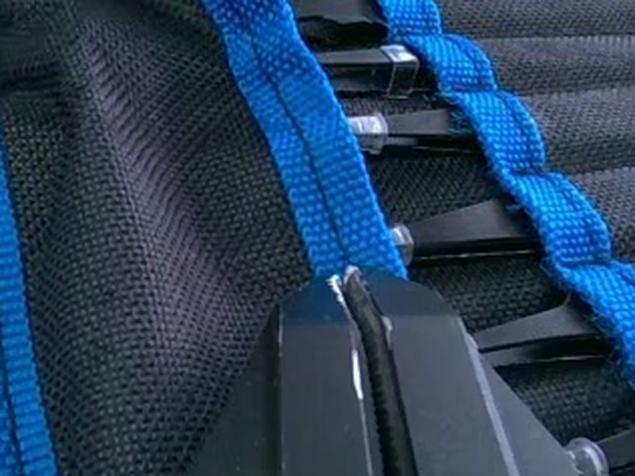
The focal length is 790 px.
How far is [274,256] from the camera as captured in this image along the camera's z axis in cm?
10.9

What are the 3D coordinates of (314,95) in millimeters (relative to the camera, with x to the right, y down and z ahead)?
(-1, -22, 122)

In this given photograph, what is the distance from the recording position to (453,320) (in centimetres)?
8.1

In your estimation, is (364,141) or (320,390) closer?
(320,390)

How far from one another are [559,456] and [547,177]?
71 millimetres

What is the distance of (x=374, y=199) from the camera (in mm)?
114

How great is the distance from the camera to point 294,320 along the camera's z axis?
0.081 metres

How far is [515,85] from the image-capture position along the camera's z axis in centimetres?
14.7

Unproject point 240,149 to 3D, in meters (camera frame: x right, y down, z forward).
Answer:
(-0.012, -0.013, 0.119)

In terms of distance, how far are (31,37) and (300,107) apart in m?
0.044

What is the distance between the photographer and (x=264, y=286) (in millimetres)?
106

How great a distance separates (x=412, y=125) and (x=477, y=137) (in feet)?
0.036

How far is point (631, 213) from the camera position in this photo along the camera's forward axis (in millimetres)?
130

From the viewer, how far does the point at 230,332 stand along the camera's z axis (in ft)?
0.326

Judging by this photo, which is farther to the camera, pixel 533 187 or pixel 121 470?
pixel 533 187

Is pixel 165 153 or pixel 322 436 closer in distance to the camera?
pixel 322 436

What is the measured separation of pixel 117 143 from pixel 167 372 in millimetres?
37

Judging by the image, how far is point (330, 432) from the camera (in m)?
0.064

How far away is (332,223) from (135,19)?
0.166 feet

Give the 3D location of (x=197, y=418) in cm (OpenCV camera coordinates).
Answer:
(-1.4, 2.0, 8.7)

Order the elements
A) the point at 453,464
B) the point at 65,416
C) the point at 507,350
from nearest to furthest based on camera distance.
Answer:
the point at 453,464
the point at 65,416
the point at 507,350

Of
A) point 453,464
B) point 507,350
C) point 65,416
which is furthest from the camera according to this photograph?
point 507,350

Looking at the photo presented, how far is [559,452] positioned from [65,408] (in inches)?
2.10
